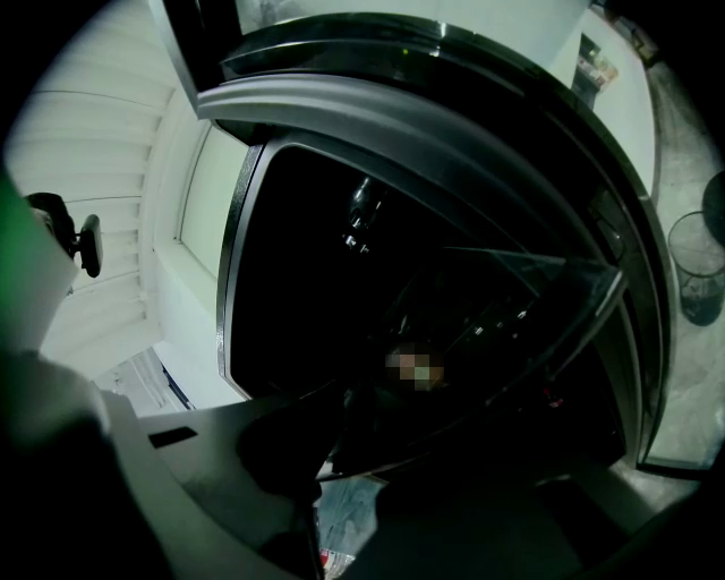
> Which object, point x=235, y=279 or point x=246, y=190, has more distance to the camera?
point x=235, y=279
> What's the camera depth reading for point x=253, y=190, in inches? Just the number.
3.9
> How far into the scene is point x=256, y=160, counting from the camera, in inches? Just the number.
3.5
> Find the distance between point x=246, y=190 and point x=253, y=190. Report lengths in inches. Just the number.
0.3
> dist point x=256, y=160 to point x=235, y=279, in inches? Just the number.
3.9
